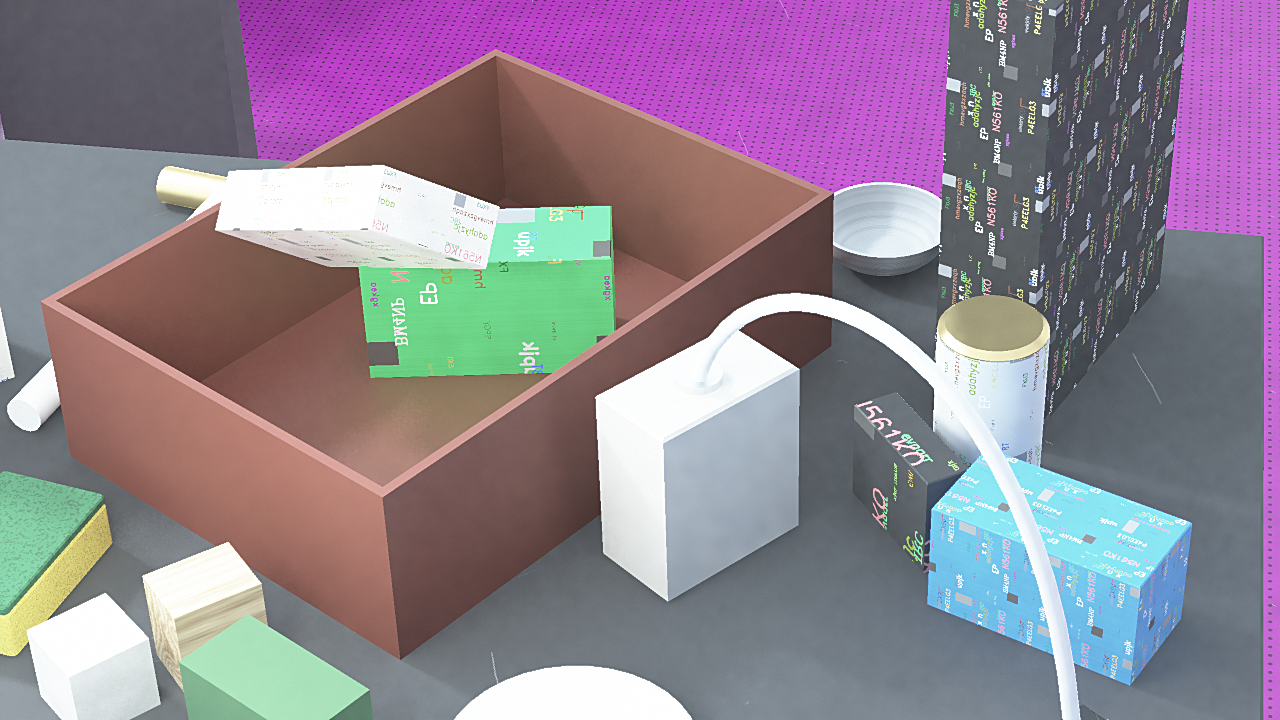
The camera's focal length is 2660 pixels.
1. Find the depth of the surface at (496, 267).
about 1.7 metres
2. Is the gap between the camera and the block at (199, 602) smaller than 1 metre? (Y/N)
N
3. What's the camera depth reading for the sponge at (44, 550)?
about 1.6 metres
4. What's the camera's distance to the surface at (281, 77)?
about 3.7 metres
